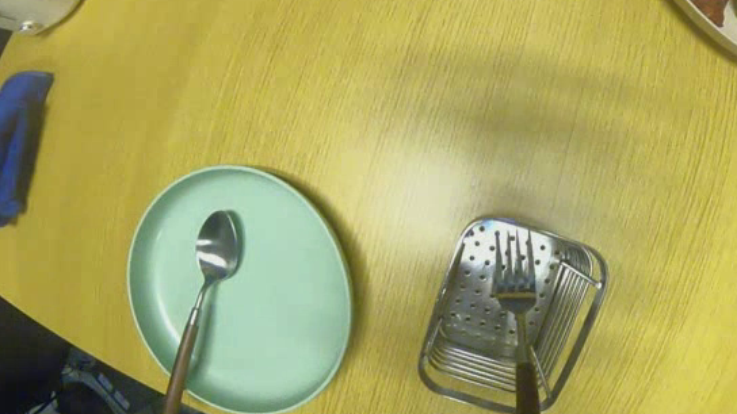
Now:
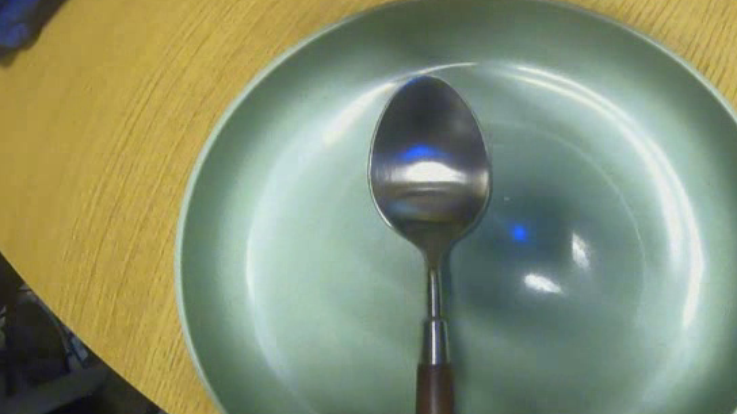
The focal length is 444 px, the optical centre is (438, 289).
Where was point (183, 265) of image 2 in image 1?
[137, 315]
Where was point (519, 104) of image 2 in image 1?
[232, 215]
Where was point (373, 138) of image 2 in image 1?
[185, 248]
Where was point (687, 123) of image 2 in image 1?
[296, 198]
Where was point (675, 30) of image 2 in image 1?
[299, 136]
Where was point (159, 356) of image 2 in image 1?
[146, 360]
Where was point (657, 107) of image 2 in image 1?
[282, 195]
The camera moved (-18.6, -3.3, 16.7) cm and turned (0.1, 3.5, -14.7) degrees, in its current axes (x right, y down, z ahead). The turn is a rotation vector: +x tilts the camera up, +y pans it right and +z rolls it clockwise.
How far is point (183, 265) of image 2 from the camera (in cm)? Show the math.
In image 1: (137, 315)
Lens distortion: too large to triangulate
Depth by eye ≈ 13.3 cm
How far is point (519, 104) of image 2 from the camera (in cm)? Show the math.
In image 1: (232, 215)
Lens distortion: too large to triangulate
Depth by eye ≈ 14.0 cm
